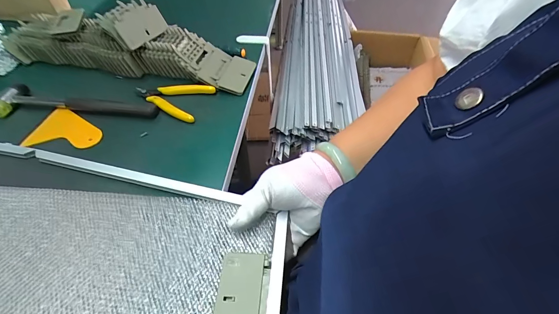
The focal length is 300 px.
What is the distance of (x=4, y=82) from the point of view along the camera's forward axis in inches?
19.55

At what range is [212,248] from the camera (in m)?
0.307

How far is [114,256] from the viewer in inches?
11.86

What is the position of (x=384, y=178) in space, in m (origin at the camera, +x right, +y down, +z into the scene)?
(0.073, 0.015, 0.210)

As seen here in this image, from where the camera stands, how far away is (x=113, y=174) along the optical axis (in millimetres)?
358

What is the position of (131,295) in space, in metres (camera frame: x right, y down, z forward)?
(-0.137, 0.129, 0.279)

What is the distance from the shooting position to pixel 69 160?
37.2cm

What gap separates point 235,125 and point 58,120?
0.253m

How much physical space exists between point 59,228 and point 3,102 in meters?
0.251

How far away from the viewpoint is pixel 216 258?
30.0cm

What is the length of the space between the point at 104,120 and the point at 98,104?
0.033 m

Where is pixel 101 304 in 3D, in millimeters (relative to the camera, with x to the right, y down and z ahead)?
(-161, 134, 272)

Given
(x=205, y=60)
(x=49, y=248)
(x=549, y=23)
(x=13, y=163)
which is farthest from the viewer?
(x=205, y=60)

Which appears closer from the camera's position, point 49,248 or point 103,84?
point 49,248

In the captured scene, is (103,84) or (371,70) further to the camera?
(371,70)

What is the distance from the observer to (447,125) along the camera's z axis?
0.166m

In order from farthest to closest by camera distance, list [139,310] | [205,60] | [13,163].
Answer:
[205,60]
[13,163]
[139,310]

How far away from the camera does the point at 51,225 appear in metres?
0.321

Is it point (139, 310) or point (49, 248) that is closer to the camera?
point (139, 310)

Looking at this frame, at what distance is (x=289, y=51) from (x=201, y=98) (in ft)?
1.297

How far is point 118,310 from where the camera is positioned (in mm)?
270

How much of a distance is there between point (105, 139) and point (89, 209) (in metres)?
0.122

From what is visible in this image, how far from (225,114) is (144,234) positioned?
20.6 cm
